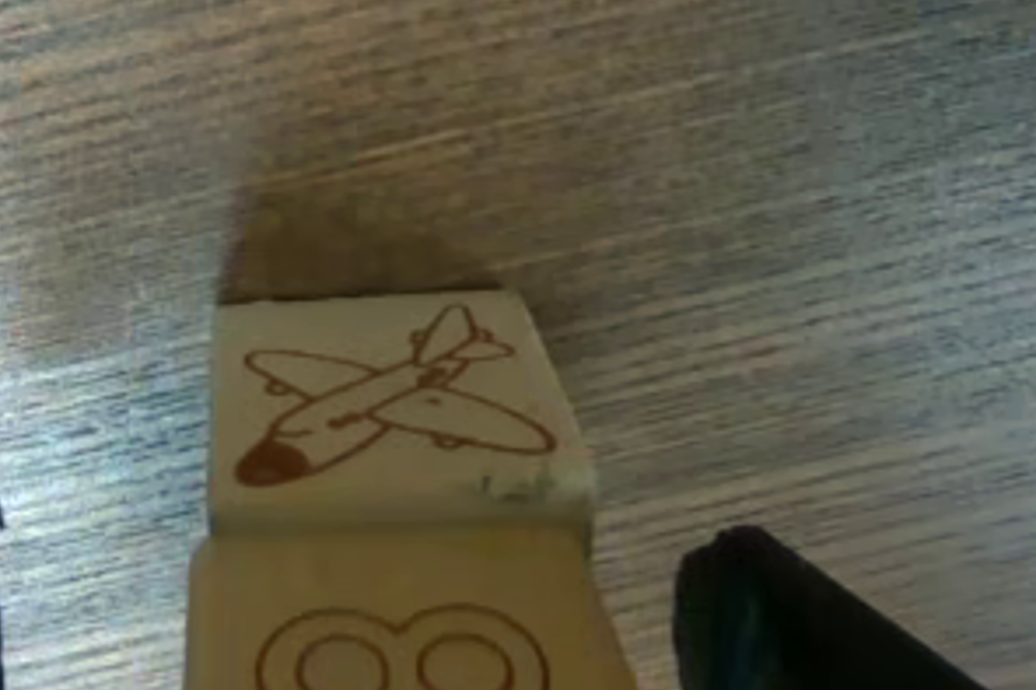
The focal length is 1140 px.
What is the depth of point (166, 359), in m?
0.12
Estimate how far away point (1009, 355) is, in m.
0.12
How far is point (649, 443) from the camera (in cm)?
12.5
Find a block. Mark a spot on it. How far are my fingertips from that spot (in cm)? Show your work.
Where the fingertips would meet: pixel (346, 588), depth ~ 9.5 cm
Block: pixel (407, 674), depth ~ 7.4 cm
Forward = object depth - fingertip depth = 7.4 - 9.5 = -2.1 cm
Right of the fingertips ~ 0.4 cm
Down from the fingertips ~ -0.2 cm
Distance = sqrt(forward**2 + right**2 + down**2) = sqrt((-2.1)**2 + 0.4**2 + (-0.2)**2) = 2.1 cm
